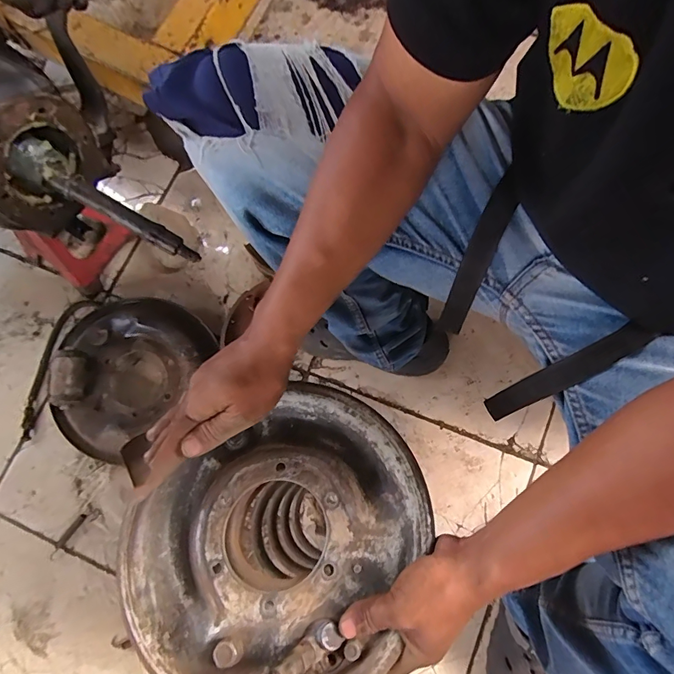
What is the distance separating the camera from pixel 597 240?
27.5 centimetres

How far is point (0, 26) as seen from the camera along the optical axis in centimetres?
78.7

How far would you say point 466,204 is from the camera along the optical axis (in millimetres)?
384

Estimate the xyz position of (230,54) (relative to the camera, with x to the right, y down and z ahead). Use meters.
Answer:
(-0.083, -0.229, 0.370)

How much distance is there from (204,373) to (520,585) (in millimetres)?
297

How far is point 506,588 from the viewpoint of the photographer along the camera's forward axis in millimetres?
287

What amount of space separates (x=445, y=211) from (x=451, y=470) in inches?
16.91

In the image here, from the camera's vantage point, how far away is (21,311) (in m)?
0.838

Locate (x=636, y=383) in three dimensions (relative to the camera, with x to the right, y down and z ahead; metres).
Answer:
(0.242, 0.038, 0.313)

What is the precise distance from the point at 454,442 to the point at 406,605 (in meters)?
0.392

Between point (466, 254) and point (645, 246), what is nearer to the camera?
point (645, 246)

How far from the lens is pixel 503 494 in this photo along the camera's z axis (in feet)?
2.073

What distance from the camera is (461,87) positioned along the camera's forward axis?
0.903 feet

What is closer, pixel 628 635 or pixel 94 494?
pixel 628 635

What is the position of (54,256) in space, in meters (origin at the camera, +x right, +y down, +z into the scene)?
(-0.477, -0.133, 0.790)

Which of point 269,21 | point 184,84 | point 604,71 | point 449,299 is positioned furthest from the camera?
point 269,21

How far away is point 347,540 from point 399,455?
8.6cm

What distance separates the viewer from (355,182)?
32.5 centimetres

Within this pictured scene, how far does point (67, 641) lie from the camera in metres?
0.656

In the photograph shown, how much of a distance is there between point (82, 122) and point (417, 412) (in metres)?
0.590

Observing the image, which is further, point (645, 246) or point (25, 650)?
point (25, 650)

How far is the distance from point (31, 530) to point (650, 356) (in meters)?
0.893

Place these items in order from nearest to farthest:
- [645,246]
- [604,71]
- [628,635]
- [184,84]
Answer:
[604,71]
[645,246]
[628,635]
[184,84]
